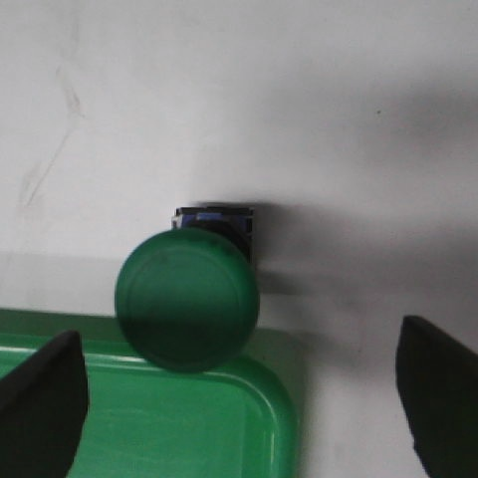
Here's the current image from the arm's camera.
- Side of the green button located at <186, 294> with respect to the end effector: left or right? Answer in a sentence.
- Aligning the TCP with the green button located at <186, 294> requires a shift to the left.
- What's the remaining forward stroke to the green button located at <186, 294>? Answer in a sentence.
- Looking down the gripper's axis, the fingertips are behind the green button located at <186, 294> by 15 millimeters.
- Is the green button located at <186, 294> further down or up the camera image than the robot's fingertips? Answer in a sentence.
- In the camera image, the green button located at <186, 294> appears further up.
